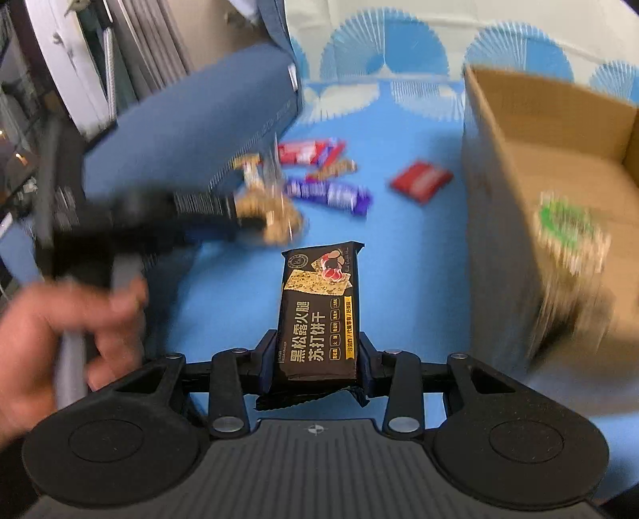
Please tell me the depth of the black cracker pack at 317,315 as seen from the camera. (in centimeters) ~13.4cm.
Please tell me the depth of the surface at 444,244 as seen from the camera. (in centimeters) ~26.5cm.
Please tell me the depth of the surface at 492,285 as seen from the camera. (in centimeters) ~15.1cm.
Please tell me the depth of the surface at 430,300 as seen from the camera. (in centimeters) ~23.2cm.
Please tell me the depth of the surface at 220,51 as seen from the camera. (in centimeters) ~74.1cm.
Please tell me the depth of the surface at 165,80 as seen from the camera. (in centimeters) ~70.8cm.
